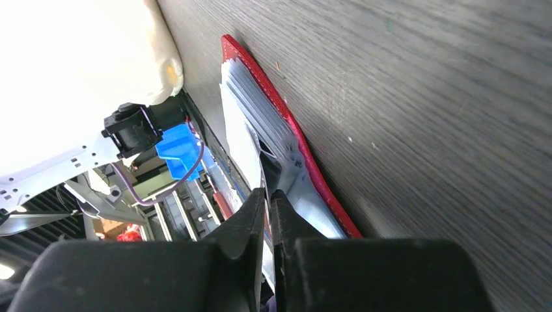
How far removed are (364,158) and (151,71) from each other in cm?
35.0

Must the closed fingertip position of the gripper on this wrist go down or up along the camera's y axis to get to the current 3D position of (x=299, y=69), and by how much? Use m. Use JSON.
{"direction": "up", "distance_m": 0.053}

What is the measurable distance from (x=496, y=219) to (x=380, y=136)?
1.35 inches

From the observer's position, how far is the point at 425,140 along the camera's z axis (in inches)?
2.69

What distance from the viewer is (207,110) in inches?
14.72

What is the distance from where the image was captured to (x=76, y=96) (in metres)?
0.405

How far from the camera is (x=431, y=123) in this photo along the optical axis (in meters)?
0.065

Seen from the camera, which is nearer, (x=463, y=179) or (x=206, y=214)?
(x=463, y=179)

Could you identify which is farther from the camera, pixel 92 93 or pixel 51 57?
pixel 92 93

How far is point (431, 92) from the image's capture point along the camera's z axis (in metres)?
0.061

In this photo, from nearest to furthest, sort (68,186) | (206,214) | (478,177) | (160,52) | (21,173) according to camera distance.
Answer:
1. (478,177)
2. (160,52)
3. (21,173)
4. (68,186)
5. (206,214)

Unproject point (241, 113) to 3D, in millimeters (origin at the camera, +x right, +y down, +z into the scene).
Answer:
(-16, -24, 144)

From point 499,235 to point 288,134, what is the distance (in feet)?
0.297

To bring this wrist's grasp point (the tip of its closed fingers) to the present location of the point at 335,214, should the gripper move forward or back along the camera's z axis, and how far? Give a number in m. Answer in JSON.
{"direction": "back", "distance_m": 0.021}

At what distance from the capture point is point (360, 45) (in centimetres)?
7.3

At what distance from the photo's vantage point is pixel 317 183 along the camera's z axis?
0.130 metres

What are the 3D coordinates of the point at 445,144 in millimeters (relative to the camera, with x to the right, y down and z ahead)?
(39, -3, 64)

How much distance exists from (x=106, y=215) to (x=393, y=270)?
95.2 centimetres

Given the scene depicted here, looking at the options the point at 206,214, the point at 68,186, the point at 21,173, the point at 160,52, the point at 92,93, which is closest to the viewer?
the point at 160,52

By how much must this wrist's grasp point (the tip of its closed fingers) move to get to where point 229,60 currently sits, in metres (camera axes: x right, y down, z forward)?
(-0.021, -0.072, 0.004)

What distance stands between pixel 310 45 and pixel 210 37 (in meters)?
0.126

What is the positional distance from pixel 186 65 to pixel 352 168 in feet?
1.012

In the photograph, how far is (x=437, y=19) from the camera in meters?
0.052

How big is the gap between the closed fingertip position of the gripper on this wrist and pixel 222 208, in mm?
772

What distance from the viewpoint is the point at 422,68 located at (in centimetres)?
6.0

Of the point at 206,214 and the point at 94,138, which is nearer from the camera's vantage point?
the point at 94,138

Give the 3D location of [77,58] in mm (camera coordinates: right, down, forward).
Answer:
(-255, -132, 363)
